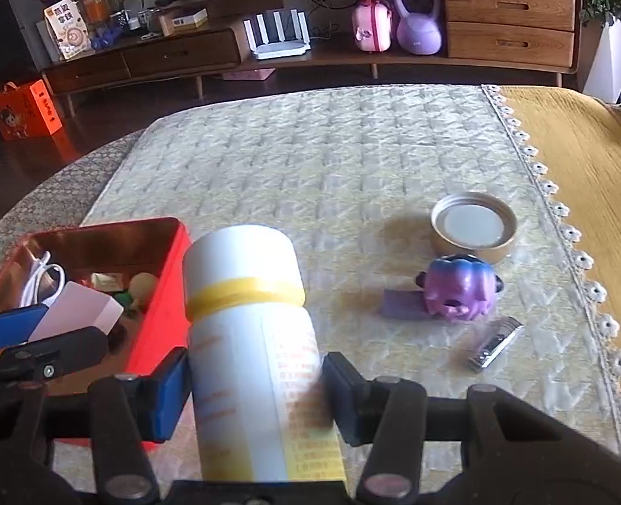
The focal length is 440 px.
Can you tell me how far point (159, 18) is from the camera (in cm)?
161.8

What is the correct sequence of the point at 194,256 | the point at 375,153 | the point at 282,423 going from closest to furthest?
1. the point at 282,423
2. the point at 194,256
3. the point at 375,153

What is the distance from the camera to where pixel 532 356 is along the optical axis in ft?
0.92

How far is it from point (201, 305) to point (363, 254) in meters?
0.26

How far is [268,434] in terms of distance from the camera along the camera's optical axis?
10.2 centimetres

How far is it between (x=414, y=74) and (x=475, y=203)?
4.778ft

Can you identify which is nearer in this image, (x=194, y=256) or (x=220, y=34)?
(x=194, y=256)

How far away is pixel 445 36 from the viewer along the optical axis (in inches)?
57.80

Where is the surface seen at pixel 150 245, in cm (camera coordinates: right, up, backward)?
(-14.2, 0.7, -37.4)

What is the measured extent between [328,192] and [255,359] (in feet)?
1.14

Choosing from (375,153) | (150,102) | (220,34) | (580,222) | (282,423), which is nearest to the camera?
(282,423)

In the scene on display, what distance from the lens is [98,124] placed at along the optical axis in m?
1.93

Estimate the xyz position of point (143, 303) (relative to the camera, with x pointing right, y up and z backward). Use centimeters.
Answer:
(-13.8, -4.2, -34.6)

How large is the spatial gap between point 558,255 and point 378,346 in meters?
0.18

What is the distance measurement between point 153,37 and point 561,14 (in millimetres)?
1667

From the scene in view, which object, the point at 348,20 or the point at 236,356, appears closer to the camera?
the point at 236,356

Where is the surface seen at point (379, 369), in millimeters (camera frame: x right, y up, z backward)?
(49, -80, -294)

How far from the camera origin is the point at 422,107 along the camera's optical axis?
557 mm

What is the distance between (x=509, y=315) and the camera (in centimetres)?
31.0

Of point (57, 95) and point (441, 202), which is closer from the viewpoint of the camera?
point (441, 202)

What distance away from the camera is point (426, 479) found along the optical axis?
0.23 metres

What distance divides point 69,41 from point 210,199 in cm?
203.7

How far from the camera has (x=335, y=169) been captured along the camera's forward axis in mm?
478
